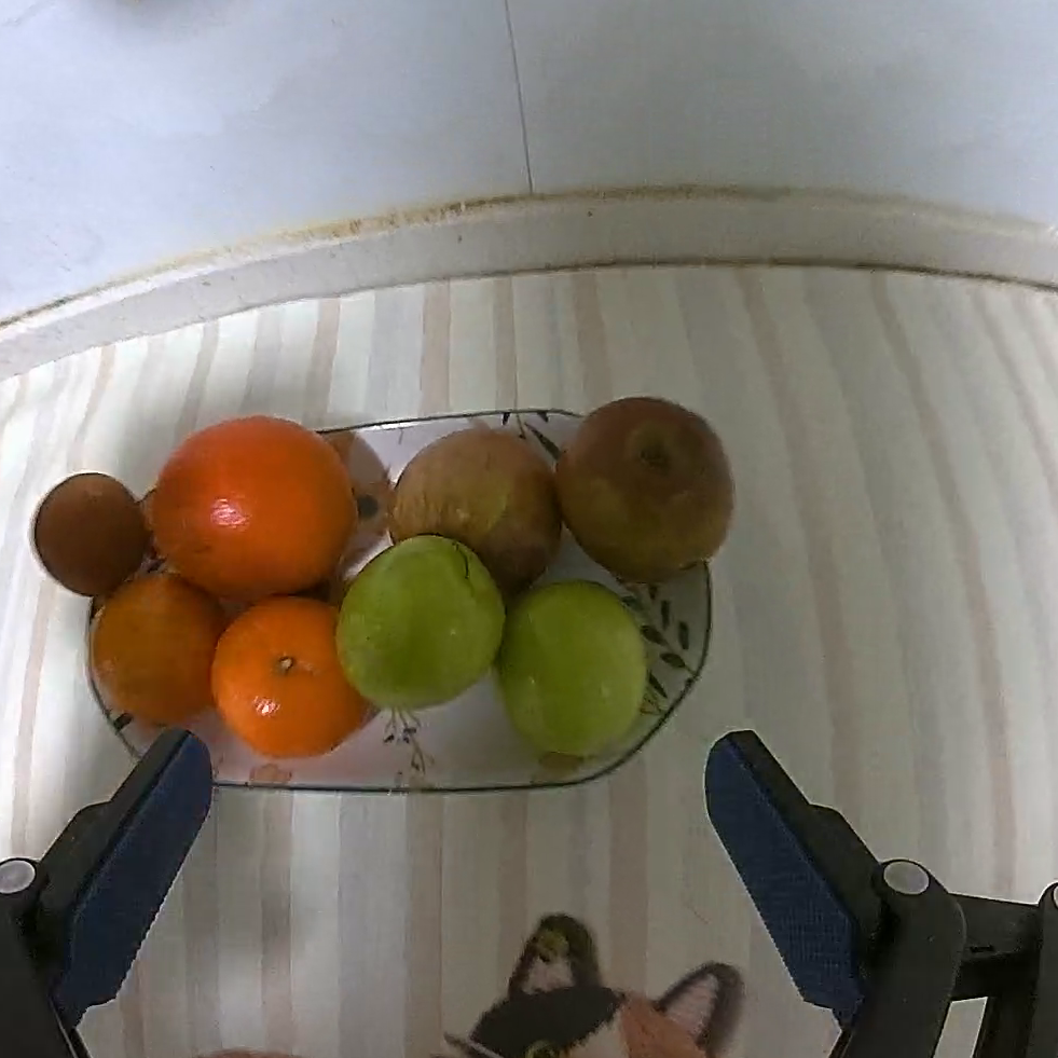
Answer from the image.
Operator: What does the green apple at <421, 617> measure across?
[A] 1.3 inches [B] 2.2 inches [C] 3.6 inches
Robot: [B]
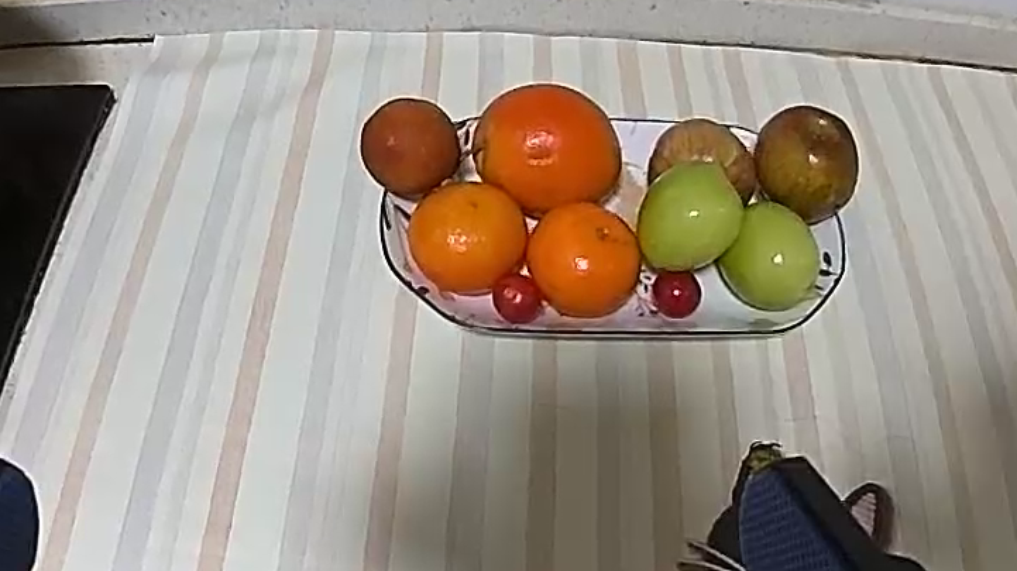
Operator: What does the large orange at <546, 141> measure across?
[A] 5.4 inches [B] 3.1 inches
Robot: [B]
